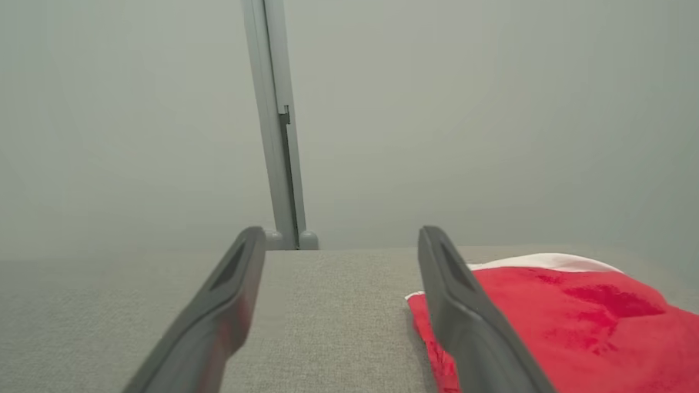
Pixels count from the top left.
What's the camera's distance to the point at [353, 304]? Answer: ~35.2 cm
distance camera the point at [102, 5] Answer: ~65.4 cm
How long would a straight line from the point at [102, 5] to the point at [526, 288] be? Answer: ~79.3 cm
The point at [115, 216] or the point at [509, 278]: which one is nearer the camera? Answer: The point at [509, 278]
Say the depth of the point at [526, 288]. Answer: ~27.9 cm
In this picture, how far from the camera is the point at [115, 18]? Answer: ~66.1 cm
